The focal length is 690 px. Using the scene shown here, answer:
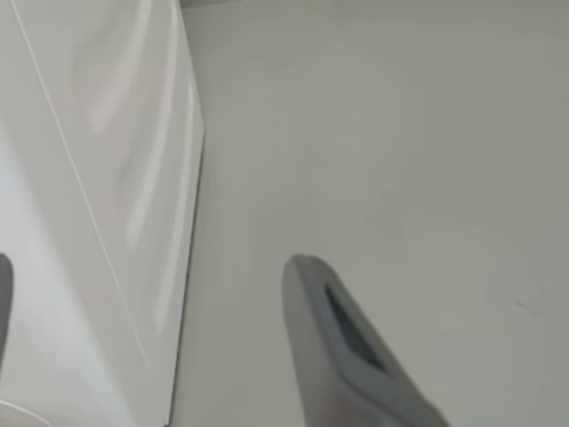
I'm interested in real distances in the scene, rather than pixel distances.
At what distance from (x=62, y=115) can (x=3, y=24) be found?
66 millimetres

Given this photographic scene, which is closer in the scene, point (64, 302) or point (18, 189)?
point (18, 189)

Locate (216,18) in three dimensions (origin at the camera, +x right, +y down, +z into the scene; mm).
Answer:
(-93, -271, 948)

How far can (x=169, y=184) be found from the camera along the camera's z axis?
21.99 inches

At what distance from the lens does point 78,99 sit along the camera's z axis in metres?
0.346

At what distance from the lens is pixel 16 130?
27.0cm

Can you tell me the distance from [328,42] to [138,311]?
1.733ft

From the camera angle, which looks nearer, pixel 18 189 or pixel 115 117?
pixel 18 189

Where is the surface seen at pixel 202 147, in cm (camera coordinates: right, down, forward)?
(-8.9, -7.1, 74.8)

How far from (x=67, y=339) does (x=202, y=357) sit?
21.6 centimetres

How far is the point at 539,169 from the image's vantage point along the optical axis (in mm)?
675

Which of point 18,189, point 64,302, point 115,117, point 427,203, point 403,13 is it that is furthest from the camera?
point 403,13

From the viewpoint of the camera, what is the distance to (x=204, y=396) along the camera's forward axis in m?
0.537

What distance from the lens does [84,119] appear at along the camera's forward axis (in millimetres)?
350

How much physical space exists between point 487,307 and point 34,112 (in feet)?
1.320

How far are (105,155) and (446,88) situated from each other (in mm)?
481

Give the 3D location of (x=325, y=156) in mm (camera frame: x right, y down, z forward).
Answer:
(39, -57, 720)

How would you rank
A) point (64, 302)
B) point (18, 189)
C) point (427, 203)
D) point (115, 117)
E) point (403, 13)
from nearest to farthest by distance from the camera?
1. point (18, 189)
2. point (64, 302)
3. point (115, 117)
4. point (427, 203)
5. point (403, 13)

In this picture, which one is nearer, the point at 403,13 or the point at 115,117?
the point at 115,117

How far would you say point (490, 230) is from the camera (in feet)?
2.059

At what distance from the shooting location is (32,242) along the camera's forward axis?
0.990 ft

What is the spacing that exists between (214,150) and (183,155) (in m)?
0.129

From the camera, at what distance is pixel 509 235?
62.3 cm
